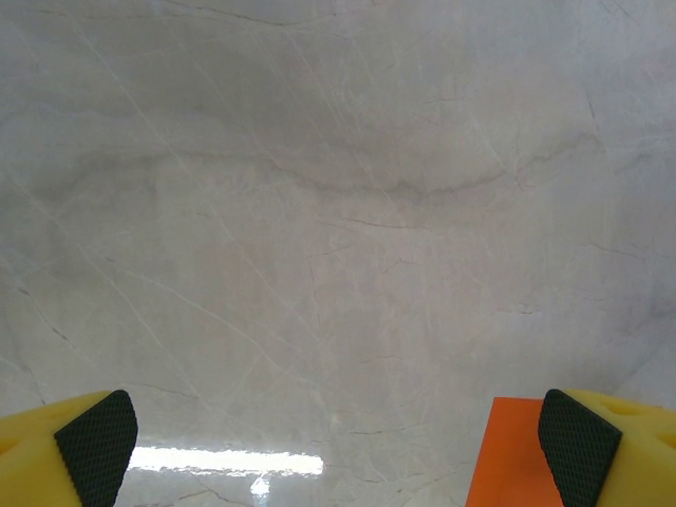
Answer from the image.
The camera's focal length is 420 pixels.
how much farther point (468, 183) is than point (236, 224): 4.7cm.
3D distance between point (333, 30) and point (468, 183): 8.8cm.
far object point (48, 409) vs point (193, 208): Point (193, 208).
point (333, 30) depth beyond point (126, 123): 2.7cm.
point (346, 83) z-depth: 15.2cm.
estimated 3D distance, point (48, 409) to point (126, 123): 8.0cm.
